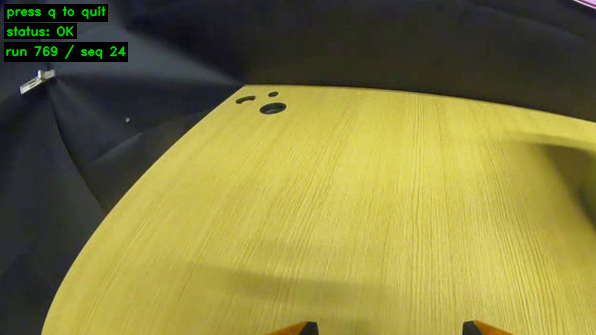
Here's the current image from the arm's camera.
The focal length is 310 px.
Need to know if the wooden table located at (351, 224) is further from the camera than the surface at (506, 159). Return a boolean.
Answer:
false
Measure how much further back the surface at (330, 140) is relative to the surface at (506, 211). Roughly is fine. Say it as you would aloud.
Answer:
eighteen centimetres
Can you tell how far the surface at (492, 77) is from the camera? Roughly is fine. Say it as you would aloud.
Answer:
forty-nine centimetres
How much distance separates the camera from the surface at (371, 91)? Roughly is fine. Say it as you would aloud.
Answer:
sixty-five centimetres
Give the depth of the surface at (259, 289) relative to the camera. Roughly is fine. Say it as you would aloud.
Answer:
twenty-seven centimetres
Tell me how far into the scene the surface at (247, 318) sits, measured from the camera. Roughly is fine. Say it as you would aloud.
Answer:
twenty-five centimetres
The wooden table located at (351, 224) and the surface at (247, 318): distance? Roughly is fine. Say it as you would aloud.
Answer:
sixteen centimetres
